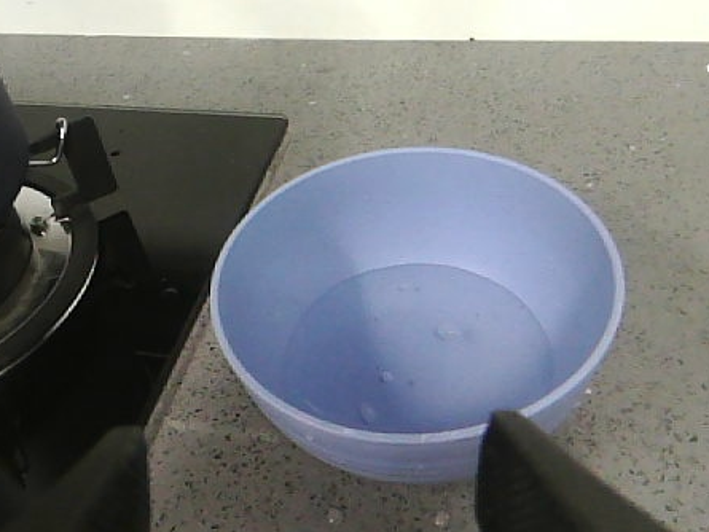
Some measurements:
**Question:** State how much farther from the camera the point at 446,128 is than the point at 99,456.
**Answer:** 369 millimetres.

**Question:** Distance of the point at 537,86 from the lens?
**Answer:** 485 millimetres.

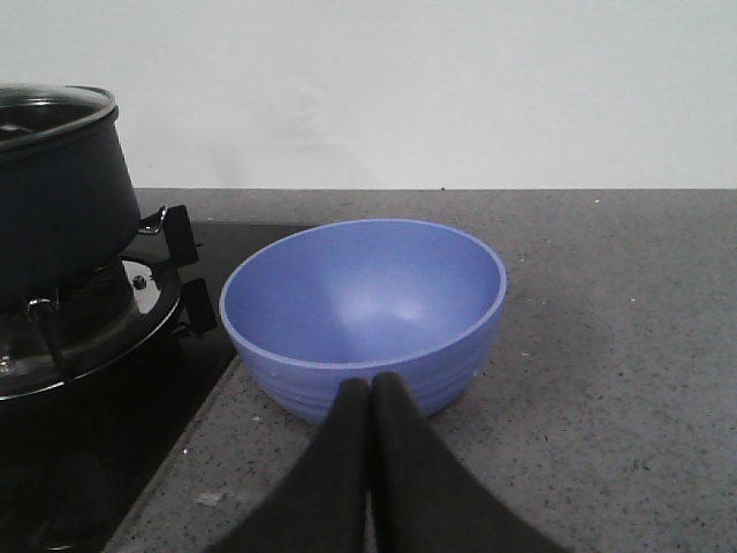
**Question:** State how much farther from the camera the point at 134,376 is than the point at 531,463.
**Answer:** 81 millimetres.

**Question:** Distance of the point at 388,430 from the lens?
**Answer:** 89 millimetres.

